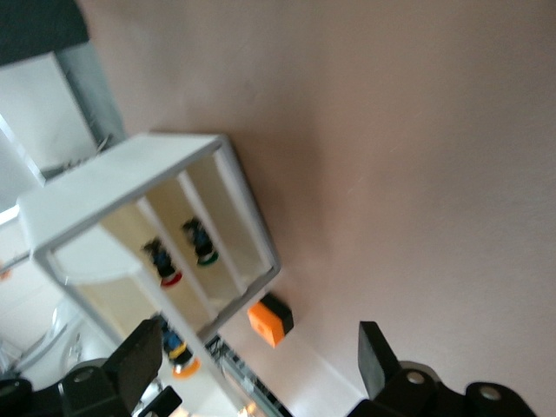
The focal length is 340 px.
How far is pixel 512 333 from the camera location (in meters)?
0.327

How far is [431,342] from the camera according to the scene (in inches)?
16.95

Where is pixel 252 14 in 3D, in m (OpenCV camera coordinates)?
(-0.029, -0.205, 0.346)

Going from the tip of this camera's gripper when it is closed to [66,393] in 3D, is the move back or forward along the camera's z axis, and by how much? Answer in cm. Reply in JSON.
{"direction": "back", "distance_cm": 6.6}

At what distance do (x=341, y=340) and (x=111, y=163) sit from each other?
1.727ft

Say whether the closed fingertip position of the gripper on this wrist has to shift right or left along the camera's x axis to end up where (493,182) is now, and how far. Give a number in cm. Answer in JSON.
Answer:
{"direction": "right", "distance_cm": 17.6}

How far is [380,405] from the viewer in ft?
0.283

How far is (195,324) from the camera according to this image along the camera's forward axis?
0.572 meters

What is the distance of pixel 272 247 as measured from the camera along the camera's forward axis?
2.001 ft

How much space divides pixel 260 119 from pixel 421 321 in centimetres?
32.8

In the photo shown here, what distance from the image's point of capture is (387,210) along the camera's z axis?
36.0cm

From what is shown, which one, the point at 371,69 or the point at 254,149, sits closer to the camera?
the point at 371,69

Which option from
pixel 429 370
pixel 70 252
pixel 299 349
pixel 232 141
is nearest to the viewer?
pixel 429 370

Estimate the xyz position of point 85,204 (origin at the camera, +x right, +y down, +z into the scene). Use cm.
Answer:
(-25.8, -1.0, 44.2)

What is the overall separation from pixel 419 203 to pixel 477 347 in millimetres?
188

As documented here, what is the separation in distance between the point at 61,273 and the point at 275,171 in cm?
28.3

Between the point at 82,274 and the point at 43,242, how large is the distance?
3.64 inches

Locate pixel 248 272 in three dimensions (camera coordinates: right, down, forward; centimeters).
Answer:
(-6.0, 11.3, 63.2)

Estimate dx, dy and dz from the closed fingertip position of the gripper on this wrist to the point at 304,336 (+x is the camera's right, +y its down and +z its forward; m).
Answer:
(0.064, 0.217, 0.591)

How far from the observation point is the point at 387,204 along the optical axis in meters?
0.354

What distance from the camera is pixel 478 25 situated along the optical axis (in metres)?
0.213

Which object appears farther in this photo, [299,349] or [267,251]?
[299,349]

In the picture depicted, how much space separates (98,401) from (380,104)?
28.7 centimetres

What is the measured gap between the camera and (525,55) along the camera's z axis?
0.672 ft

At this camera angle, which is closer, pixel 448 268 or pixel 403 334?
pixel 448 268

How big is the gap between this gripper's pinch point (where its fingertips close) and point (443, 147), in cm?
21.5

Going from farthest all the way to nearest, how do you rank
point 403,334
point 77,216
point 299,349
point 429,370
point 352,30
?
point 299,349 > point 403,334 > point 77,216 > point 352,30 > point 429,370
